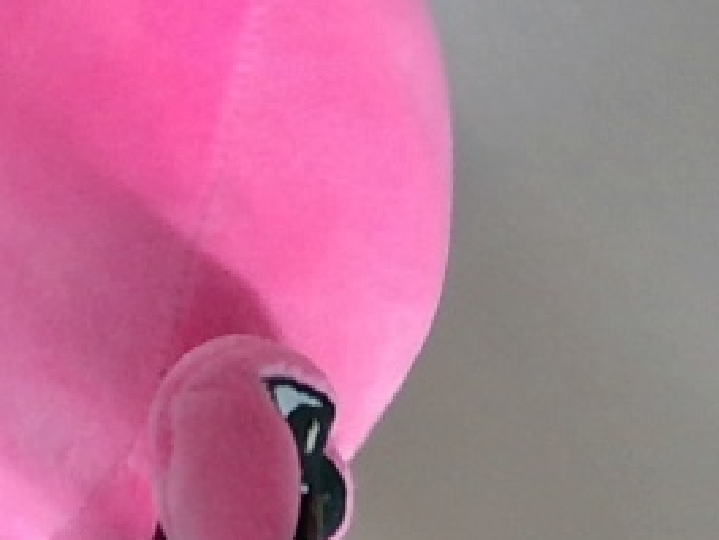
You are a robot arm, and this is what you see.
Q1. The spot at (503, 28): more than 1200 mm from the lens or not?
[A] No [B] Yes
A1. A

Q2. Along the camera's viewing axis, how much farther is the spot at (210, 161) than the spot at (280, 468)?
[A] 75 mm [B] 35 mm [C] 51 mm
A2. B

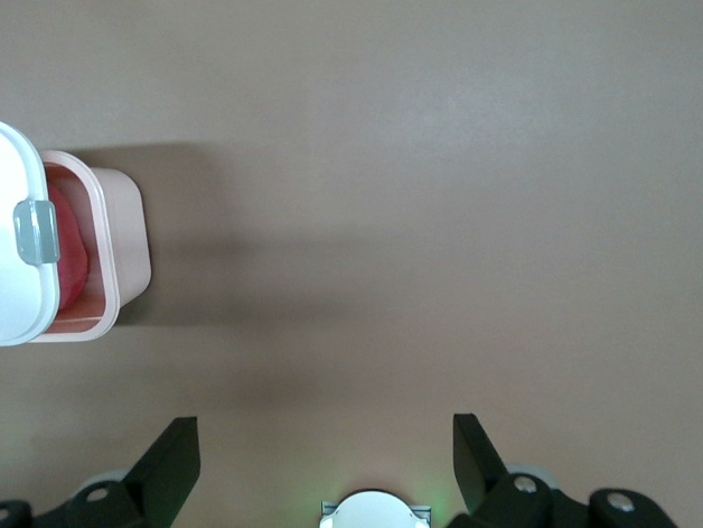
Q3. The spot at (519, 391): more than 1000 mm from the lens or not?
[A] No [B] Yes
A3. A

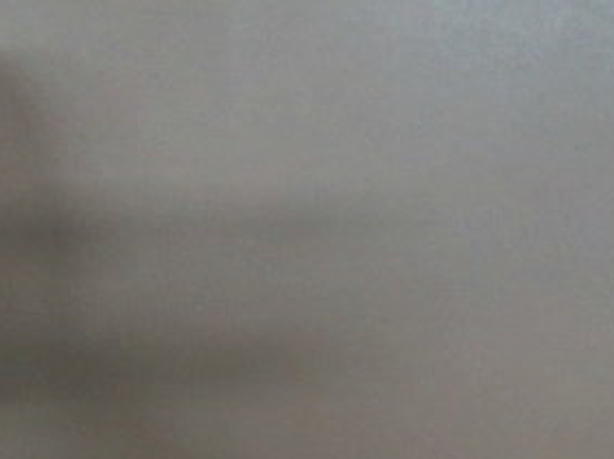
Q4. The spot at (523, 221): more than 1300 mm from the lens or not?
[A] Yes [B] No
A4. B

